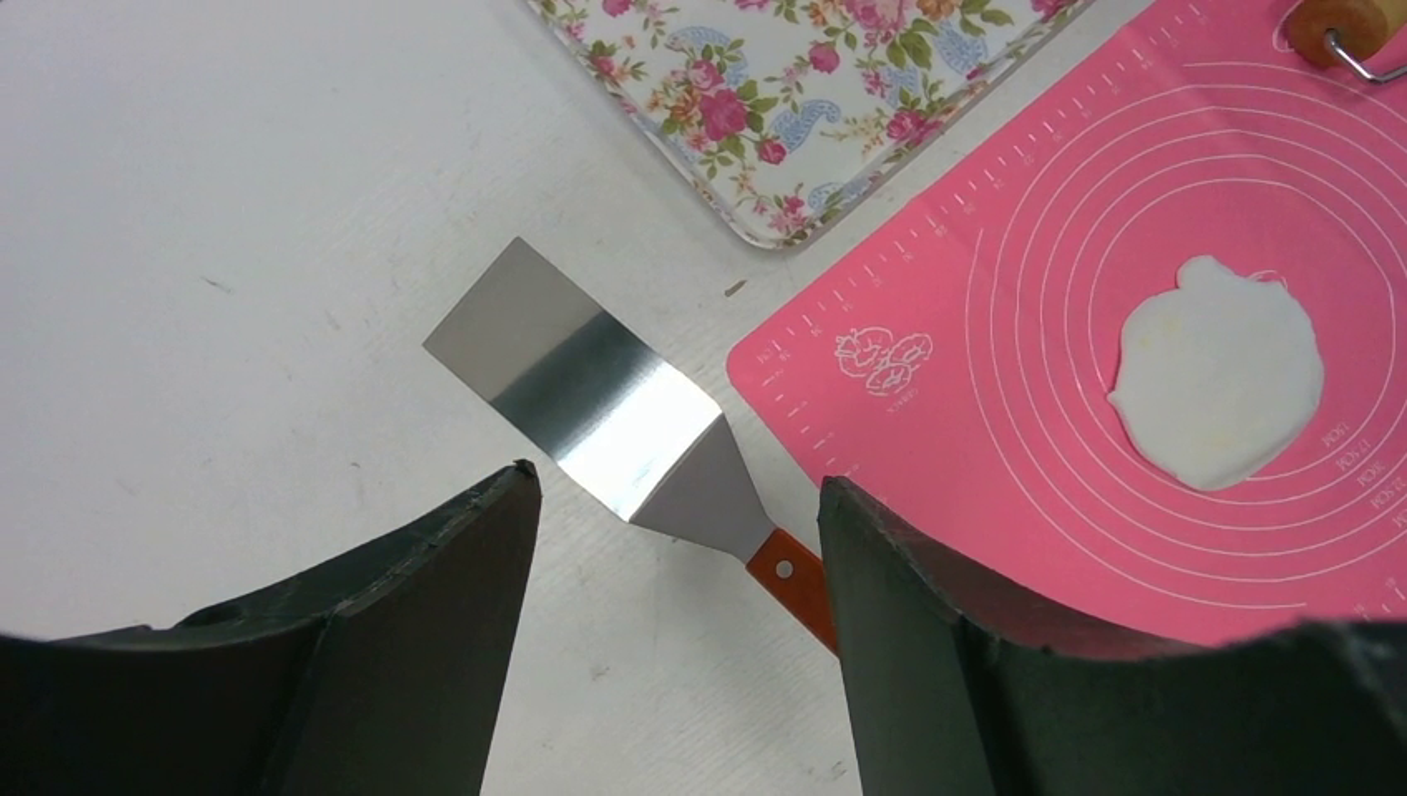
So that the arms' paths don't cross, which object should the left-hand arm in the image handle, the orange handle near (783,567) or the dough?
The orange handle.
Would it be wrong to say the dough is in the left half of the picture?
Yes.
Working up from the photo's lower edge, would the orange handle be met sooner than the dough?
Yes.
